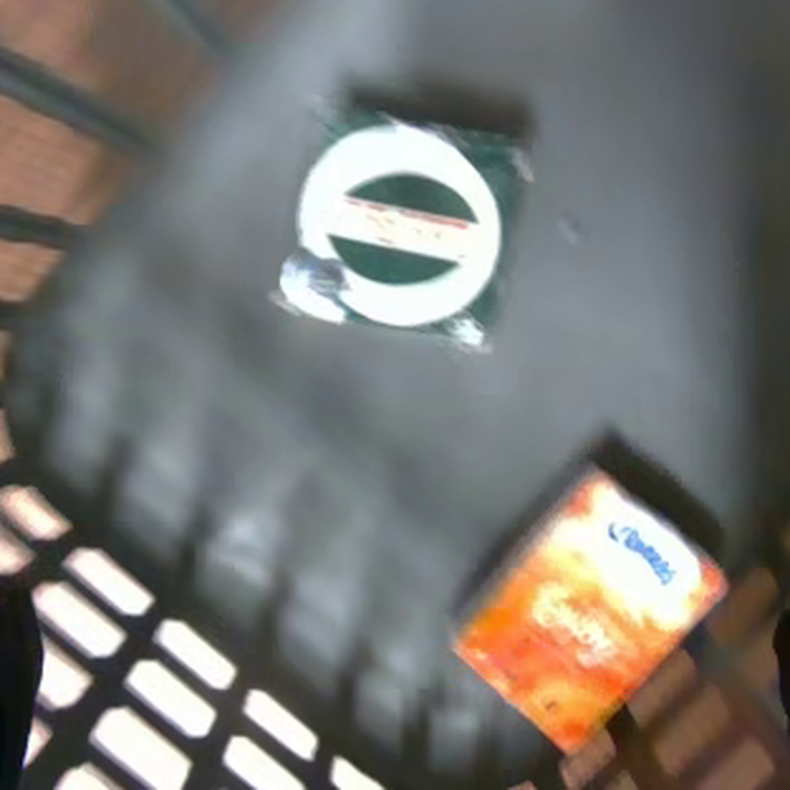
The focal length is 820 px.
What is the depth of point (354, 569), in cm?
27.9
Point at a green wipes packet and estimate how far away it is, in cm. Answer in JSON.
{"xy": [415, 182], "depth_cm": 24.2}
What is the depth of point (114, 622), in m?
0.25
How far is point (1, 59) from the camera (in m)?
0.17
